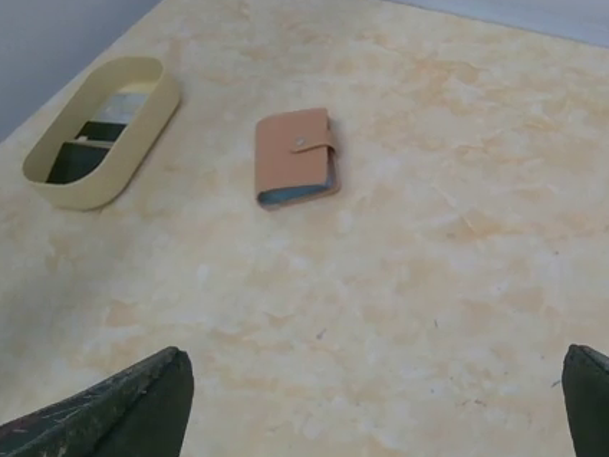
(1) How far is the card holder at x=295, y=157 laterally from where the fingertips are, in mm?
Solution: left 85 mm
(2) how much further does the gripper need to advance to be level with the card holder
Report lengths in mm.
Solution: 368 mm
